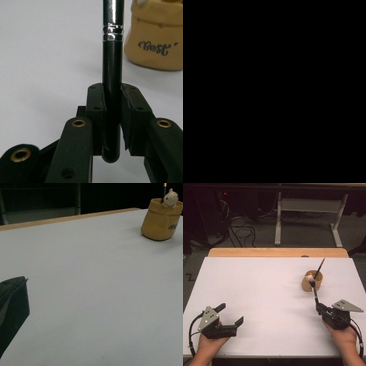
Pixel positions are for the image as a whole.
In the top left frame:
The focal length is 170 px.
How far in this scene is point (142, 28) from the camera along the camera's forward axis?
0.555ft

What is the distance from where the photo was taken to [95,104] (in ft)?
0.245

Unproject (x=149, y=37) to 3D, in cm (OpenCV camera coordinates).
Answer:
(6.0, -5.6, 16.8)

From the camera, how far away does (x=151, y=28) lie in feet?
0.534

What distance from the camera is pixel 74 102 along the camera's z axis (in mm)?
179

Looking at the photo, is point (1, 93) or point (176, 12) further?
point (1, 93)

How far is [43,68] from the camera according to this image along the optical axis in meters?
0.229

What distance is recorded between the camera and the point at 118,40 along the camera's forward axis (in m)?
0.082

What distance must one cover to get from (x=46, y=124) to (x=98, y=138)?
106mm

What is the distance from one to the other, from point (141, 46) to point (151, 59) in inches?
0.74

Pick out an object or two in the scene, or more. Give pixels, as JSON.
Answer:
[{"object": "ribbed silver metal band", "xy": [113, 33]}]

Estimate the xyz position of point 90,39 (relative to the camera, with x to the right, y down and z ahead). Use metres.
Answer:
(-0.002, -0.085, 0.269)

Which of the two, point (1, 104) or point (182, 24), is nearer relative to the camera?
point (182, 24)

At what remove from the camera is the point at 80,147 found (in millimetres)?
54

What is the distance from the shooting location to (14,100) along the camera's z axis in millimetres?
194

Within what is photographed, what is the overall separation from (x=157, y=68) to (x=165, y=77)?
0.014 meters

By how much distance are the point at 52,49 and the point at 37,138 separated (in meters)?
0.153

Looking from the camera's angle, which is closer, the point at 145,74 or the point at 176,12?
the point at 176,12
